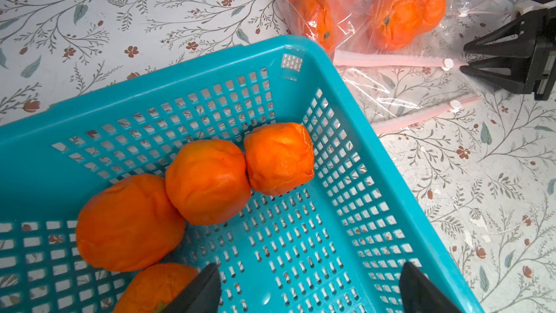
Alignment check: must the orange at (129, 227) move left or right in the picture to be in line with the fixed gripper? right
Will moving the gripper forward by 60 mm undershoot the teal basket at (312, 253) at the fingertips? Yes.
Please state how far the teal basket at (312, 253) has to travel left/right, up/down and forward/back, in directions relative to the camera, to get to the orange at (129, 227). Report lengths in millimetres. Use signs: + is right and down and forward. -133, -49, -72
